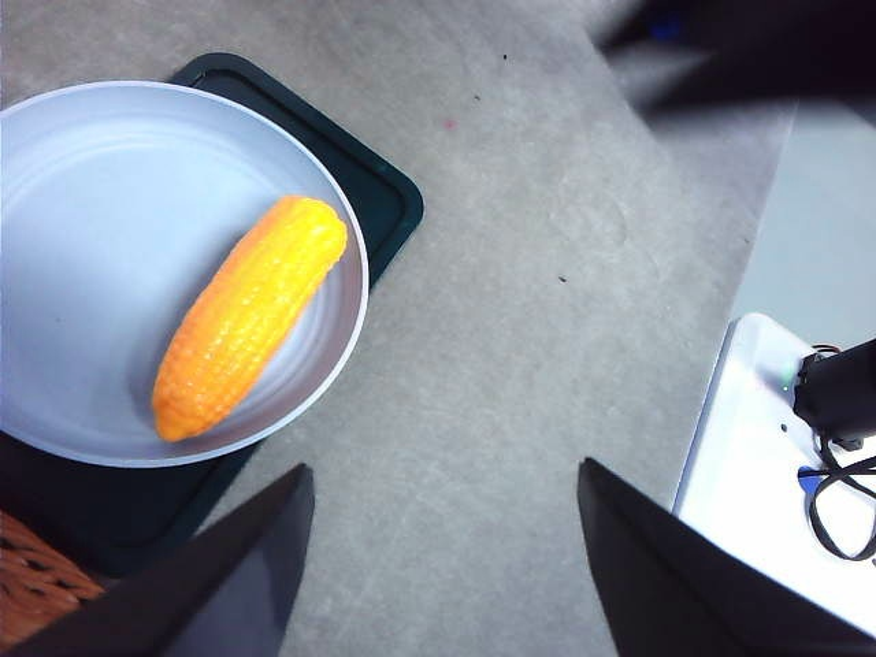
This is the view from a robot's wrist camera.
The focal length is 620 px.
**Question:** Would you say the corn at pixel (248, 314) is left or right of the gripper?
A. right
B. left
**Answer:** B

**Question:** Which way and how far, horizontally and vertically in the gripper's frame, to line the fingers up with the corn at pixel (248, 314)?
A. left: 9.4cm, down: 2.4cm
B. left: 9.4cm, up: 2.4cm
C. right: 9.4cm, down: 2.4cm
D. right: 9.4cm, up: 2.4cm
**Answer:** A

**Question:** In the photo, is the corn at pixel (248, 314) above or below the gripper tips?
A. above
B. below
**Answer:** A

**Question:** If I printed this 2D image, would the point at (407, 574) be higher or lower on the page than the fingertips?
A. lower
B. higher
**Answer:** A

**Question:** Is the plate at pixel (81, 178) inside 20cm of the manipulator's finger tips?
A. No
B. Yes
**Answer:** A

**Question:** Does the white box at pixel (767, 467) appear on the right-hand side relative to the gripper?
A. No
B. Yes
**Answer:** B

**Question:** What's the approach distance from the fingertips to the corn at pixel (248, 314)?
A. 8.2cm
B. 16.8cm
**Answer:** B

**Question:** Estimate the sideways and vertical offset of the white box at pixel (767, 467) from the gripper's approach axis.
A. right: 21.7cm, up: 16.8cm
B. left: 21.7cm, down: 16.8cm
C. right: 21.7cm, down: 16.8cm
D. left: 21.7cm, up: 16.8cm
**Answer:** C

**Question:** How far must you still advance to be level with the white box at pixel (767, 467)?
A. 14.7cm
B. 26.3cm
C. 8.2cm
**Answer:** B

